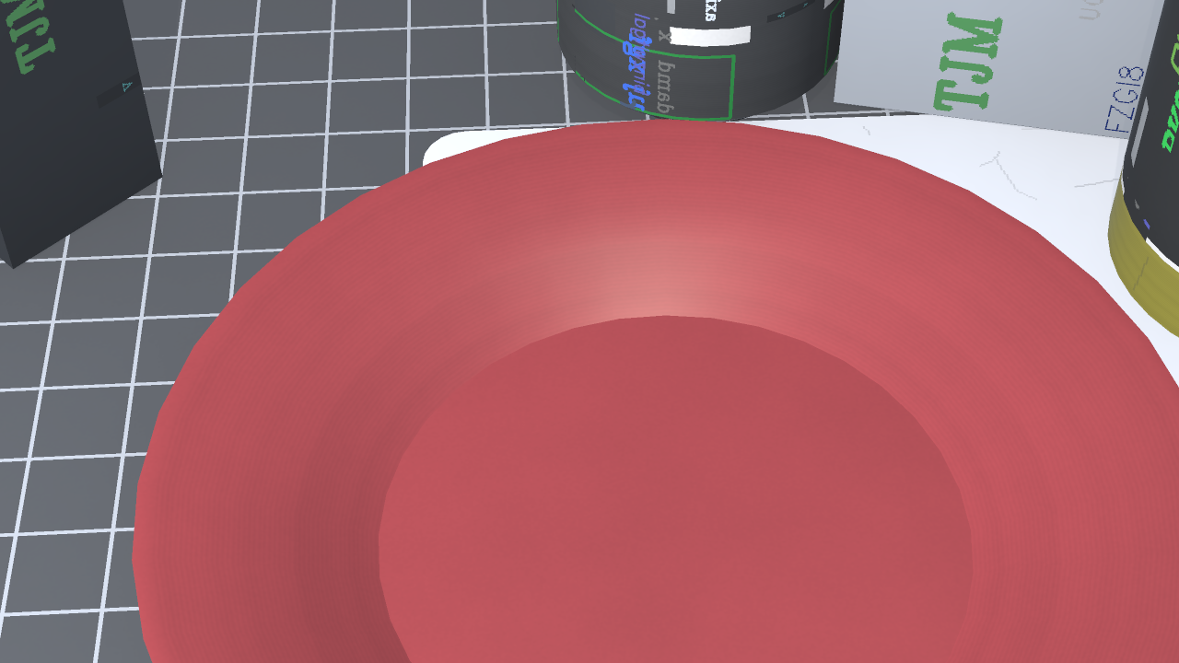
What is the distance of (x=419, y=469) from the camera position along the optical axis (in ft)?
1.179

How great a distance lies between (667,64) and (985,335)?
88 mm

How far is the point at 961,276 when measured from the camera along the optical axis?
376mm

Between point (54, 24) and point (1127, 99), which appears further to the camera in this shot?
point (1127, 99)

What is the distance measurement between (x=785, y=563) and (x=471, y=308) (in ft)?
0.260

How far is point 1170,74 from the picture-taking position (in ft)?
1.176

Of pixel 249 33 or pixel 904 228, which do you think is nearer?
pixel 904 228

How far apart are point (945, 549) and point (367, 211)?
0.412ft

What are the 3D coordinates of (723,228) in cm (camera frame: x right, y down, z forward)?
(2.6, -2.0, 38.9)

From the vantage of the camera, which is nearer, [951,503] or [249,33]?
[951,503]

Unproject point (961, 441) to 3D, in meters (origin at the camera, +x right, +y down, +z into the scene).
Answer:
(0.067, 0.020, 0.361)

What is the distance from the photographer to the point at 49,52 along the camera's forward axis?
376 mm

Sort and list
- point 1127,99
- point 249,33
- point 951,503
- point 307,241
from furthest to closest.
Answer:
point 249,33, point 1127,99, point 307,241, point 951,503

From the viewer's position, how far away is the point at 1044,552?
13.38 inches

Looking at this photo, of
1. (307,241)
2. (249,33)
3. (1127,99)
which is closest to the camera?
(307,241)

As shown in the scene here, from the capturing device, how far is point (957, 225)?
38.1 cm

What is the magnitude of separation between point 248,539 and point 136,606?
0.082 ft

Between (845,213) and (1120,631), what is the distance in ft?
0.337

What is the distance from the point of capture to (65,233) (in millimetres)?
405

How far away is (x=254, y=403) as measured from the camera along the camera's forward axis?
35.6 cm

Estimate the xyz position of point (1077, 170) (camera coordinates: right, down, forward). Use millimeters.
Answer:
(101, -33, 416)

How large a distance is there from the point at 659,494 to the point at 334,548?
0.058 m

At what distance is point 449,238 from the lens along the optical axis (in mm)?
384
